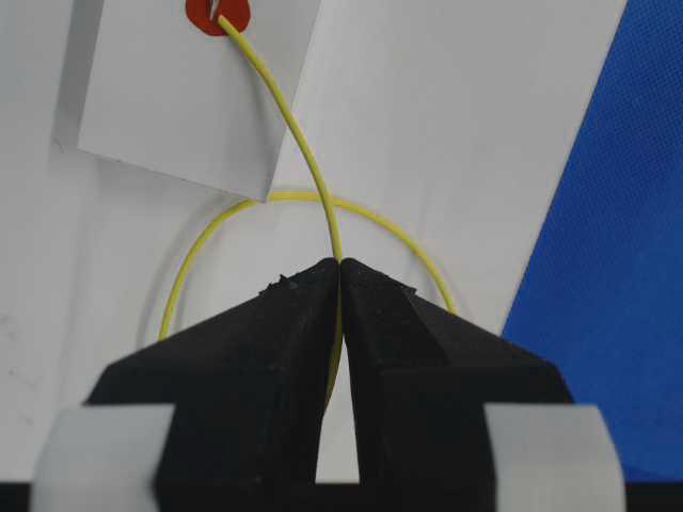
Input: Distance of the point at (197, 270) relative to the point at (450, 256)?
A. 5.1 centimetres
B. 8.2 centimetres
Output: B
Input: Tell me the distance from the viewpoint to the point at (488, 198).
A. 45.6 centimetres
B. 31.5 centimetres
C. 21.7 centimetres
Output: C
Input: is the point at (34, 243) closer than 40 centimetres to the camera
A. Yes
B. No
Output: A
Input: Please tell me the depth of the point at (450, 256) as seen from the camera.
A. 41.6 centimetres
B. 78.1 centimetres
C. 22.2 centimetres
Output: C
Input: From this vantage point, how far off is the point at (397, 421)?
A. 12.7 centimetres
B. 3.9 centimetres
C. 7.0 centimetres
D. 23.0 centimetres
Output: C
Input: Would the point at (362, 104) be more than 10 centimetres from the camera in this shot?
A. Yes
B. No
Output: A
